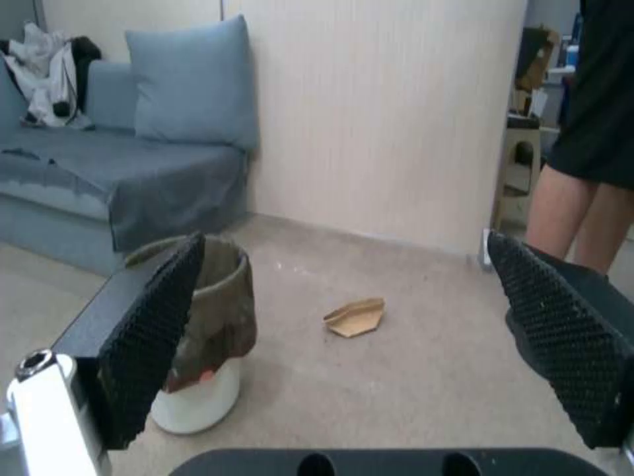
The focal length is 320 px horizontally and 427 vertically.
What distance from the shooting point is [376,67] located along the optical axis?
1.437 metres

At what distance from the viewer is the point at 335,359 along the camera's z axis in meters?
0.882

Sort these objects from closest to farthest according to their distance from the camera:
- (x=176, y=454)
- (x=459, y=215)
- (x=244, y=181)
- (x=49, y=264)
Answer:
(x=176, y=454), (x=49, y=264), (x=459, y=215), (x=244, y=181)

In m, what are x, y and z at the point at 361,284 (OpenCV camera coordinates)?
(0.164, 0.136, 1.240)

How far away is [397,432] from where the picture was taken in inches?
27.50

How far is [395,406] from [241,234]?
3.363 feet

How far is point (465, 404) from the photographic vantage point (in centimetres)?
77.9

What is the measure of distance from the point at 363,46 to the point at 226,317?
117.6cm

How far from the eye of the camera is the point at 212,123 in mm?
1592

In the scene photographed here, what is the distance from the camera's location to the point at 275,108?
1637mm

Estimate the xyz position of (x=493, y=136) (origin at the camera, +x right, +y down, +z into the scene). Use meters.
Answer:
(0.738, -0.319, 1.365)

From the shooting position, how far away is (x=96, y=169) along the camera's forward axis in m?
1.122

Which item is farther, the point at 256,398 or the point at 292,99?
the point at 292,99

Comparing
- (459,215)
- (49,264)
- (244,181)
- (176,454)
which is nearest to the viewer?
(176,454)

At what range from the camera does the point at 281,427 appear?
693 mm

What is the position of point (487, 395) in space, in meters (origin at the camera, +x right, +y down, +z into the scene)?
(0.420, 0.297, 0.804)

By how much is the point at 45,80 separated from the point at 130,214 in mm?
1297

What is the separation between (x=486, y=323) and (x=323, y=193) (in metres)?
0.889

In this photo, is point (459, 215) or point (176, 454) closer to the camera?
point (176, 454)

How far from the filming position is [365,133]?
1526 mm

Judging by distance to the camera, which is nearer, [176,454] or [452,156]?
[176,454]

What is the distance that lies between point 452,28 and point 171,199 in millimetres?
1233

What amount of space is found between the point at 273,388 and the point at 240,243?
2.545ft
